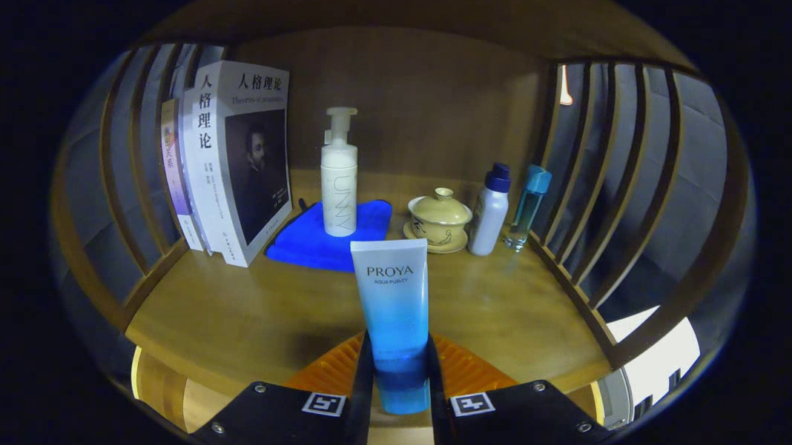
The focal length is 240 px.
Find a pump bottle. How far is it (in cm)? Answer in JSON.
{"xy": [339, 180], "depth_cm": 25.9}
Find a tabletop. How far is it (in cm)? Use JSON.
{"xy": [252, 312], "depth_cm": 19.4}
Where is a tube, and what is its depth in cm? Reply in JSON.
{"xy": [392, 305], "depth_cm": 11.3}
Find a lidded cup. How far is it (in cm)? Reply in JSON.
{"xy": [440, 218], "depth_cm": 27.6}
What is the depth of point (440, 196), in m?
0.292
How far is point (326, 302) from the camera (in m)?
0.222
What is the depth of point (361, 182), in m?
0.368
